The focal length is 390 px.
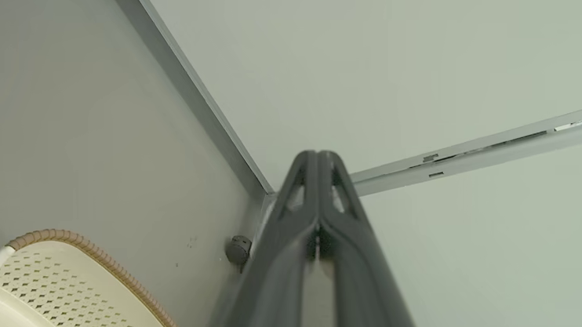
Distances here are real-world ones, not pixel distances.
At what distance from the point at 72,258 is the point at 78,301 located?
8.6 cm

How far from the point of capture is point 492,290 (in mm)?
1130

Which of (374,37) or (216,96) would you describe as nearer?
(374,37)

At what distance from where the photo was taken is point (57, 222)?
0.56 metres

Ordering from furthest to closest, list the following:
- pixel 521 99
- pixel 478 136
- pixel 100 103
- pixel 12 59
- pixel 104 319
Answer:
pixel 478 136, pixel 521 99, pixel 100 103, pixel 12 59, pixel 104 319

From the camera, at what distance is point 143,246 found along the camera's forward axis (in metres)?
0.69

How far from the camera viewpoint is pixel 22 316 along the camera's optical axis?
477mm

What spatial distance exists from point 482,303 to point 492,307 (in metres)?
0.04

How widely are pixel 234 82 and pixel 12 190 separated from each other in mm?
452

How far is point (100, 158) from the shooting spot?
65.0 cm

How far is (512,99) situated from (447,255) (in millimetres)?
493

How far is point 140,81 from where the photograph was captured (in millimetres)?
780

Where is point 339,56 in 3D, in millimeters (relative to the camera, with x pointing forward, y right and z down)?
(758, 98, -214)

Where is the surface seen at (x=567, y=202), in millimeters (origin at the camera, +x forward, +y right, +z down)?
(896, 669, 96)

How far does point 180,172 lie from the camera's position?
82.5cm

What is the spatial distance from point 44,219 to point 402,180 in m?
0.73

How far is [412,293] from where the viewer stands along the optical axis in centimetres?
117.6

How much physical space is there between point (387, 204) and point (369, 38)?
1.440 feet

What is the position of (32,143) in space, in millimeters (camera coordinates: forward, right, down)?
(554, -368, -28)

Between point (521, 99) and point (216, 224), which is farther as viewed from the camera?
point (216, 224)

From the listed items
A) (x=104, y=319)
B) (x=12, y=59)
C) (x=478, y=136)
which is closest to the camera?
(x=104, y=319)

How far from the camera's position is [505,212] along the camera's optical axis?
94.3 centimetres

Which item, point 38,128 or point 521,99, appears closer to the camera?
point 38,128
